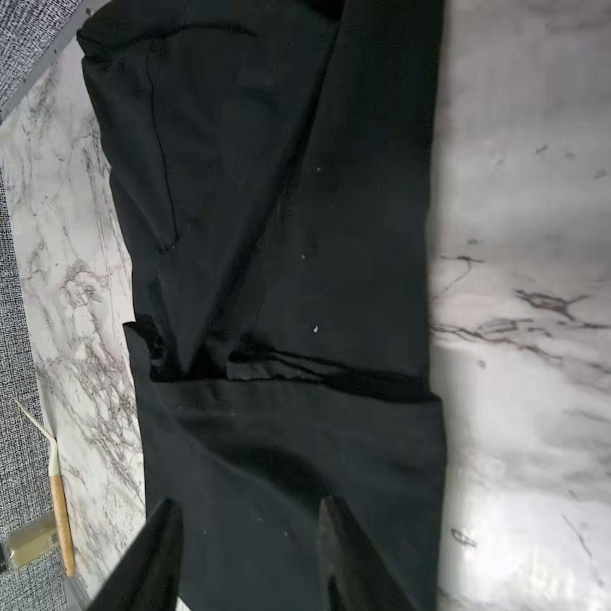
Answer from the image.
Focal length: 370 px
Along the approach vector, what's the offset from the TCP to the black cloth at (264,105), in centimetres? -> 11.0
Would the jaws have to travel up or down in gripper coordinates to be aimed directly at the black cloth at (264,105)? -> up
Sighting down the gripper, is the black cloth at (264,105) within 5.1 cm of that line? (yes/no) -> no
